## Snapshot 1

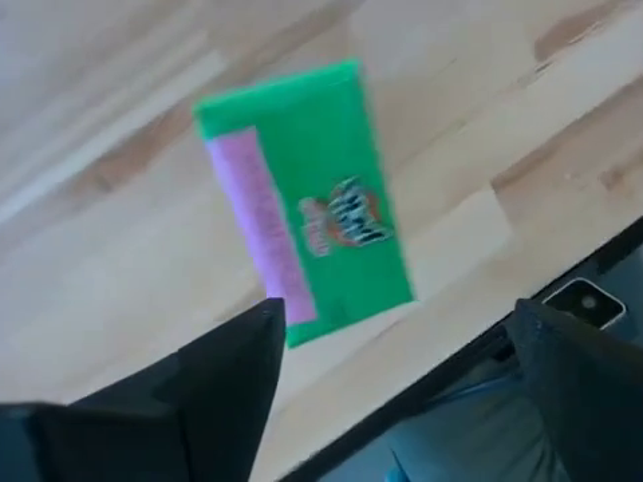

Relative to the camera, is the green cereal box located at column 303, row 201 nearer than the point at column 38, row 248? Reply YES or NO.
YES

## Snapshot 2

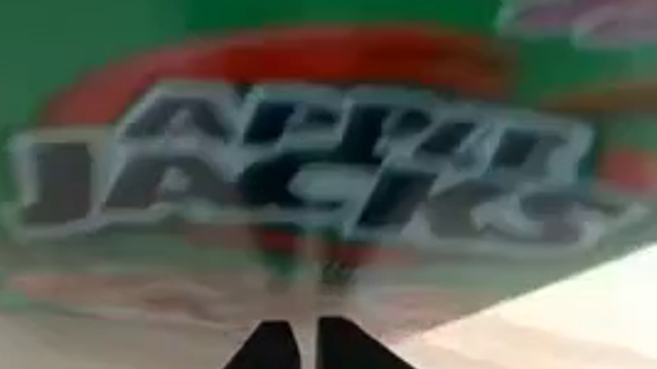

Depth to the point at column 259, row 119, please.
The point at column 259, row 119 sits about 6.2 centimeters away.

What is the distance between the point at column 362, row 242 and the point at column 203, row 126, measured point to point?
~2.9 centimeters

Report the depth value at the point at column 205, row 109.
That's 6.1 centimeters.

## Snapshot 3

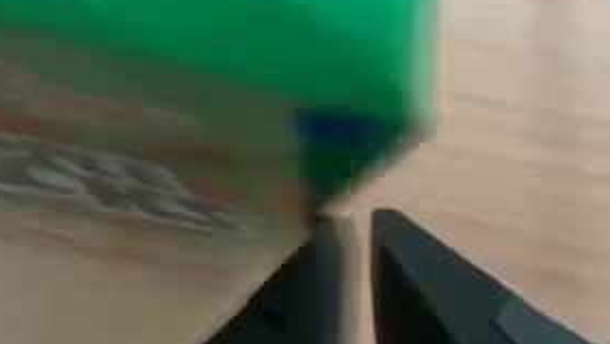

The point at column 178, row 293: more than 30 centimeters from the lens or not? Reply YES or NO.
NO

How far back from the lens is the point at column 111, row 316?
Somewhere near 16.4 centimeters.

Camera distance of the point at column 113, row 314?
I'd say 16.4 centimeters.

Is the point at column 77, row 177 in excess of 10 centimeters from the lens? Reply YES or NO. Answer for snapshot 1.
YES

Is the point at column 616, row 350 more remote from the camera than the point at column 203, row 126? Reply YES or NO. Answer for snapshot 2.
YES

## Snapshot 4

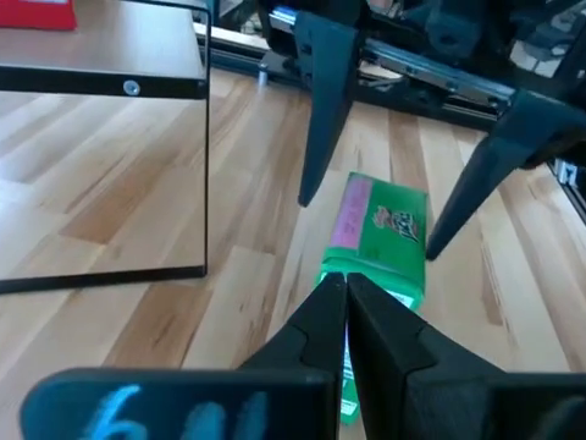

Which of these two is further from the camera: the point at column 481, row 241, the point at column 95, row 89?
I think the point at column 481, row 241.

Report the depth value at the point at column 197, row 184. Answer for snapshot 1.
22.8 centimeters from the camera.

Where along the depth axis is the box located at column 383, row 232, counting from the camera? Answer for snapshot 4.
It's 16.7 centimeters away.

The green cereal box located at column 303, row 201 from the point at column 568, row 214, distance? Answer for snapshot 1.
They're about 23.4 centimeters apart.

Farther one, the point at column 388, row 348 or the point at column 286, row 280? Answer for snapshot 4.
Farther: the point at column 286, row 280

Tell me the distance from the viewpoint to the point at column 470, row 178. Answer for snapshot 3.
19.2 centimeters.

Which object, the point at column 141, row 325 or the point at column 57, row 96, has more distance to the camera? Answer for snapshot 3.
That's the point at column 141, row 325.

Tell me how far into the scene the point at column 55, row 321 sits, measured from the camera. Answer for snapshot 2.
Roughly 12.8 centimeters.

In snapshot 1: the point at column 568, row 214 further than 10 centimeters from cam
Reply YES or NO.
YES

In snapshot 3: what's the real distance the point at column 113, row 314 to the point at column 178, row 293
About 1.5 centimeters, straight-line.

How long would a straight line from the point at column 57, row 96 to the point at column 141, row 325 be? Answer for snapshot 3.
Around 9.4 centimeters, point to point.

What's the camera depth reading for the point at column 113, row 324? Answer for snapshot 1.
Depth: 24.6 centimeters.

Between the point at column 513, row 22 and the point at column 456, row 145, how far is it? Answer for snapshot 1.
The distance is about 7.1 centimeters.

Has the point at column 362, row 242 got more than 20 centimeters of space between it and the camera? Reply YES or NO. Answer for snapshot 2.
NO

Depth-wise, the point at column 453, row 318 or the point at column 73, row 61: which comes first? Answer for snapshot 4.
It's the point at column 73, row 61.

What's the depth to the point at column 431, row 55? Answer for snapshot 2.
5.3 centimeters or so.

